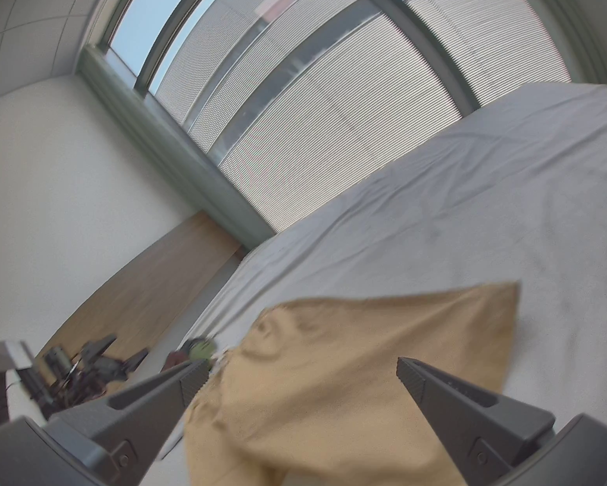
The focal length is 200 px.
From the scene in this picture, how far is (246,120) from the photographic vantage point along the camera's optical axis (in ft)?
3.664

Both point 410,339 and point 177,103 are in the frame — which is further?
point 177,103

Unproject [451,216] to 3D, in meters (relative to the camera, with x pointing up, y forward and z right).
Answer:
(0.050, 0.299, 0.251)

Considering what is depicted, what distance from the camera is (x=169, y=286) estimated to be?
961 mm

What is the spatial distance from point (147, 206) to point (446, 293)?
154.8cm

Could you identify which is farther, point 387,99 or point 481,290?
point 387,99

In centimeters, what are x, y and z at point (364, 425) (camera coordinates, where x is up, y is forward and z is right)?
(-13.2, 11.1, 4.6)

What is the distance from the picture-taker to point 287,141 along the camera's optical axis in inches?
44.14

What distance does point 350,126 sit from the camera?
38.88 inches

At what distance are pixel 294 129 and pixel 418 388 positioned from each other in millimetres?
1235

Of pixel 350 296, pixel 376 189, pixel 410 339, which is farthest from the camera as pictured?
pixel 376 189

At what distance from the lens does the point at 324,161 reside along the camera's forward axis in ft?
3.681

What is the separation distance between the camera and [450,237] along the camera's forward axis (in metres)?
0.266

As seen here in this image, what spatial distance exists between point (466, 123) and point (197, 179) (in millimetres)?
1453

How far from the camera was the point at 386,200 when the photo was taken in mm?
547

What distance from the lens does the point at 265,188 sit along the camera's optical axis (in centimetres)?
131.5

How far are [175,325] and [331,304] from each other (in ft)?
3.108

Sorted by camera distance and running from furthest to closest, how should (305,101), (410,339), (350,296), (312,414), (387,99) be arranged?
(305,101) → (387,99) → (350,296) → (410,339) → (312,414)

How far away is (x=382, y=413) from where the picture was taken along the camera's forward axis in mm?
114

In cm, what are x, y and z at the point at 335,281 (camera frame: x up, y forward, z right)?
(-7.5, 39.4, 6.5)

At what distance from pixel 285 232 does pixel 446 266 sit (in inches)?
40.35

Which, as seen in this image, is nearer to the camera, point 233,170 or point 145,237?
point 145,237

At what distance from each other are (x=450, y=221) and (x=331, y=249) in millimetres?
299
